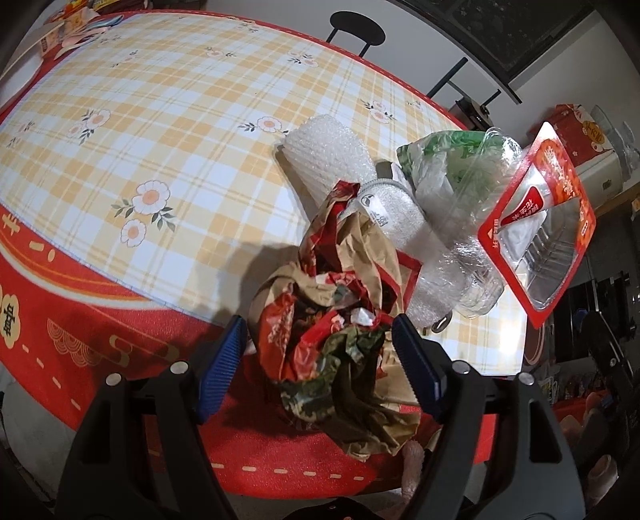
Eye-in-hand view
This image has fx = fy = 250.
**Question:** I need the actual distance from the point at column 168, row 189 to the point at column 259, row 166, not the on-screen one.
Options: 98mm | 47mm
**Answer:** 98mm

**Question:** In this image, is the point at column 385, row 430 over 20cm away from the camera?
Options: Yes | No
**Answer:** No

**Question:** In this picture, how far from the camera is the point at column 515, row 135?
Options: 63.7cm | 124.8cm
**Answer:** 124.8cm

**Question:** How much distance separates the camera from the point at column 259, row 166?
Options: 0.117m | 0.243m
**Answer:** 0.243m

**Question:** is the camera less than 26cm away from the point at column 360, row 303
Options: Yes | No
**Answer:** Yes

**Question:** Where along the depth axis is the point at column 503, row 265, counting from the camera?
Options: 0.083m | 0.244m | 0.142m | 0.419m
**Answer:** 0.142m

